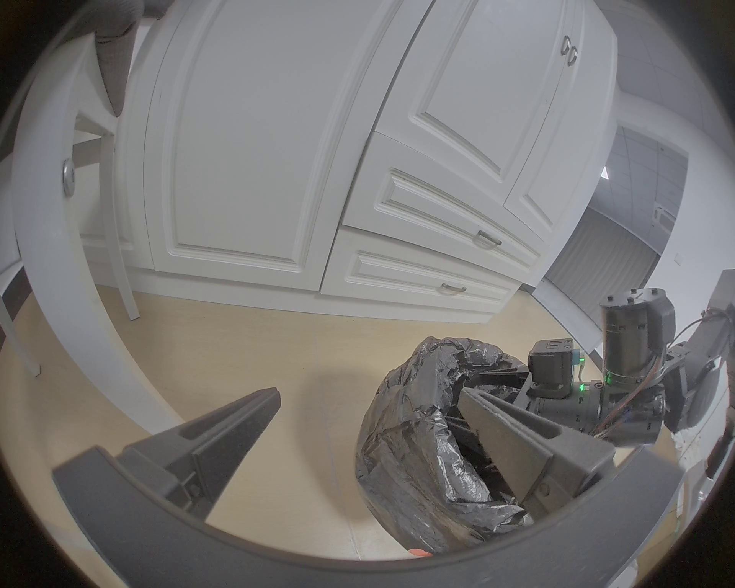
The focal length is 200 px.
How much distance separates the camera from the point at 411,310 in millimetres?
626

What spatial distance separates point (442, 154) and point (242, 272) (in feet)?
1.600

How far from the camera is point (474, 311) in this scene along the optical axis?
0.745 metres

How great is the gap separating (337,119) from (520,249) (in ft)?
2.133

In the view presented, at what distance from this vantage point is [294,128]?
0.251 meters

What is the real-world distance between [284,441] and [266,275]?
33.0 centimetres

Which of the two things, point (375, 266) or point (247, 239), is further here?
point (375, 266)

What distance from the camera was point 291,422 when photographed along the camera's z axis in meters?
0.299

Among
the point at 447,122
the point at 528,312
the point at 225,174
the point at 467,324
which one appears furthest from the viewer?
the point at 528,312

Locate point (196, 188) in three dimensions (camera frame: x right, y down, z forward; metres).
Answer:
(-0.304, -0.190, 0.257)

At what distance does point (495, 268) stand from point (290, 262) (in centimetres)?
61.7

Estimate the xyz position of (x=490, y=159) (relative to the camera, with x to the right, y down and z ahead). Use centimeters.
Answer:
(28.7, -31.3, 35.8)

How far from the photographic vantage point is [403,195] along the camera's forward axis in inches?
14.42

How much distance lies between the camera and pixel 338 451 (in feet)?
0.933

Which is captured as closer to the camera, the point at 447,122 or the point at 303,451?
the point at 303,451

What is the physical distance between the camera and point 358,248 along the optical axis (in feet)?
1.411

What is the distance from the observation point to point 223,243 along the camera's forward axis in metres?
0.339

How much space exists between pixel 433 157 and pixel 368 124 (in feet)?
0.475

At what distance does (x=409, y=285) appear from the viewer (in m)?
0.548

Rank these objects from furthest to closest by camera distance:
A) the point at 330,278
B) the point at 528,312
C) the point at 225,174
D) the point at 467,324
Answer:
the point at 528,312, the point at 467,324, the point at 330,278, the point at 225,174

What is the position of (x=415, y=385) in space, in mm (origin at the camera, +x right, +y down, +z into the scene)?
(44, 84, 170)

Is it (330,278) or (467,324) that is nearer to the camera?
(330,278)

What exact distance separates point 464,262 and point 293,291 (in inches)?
18.86
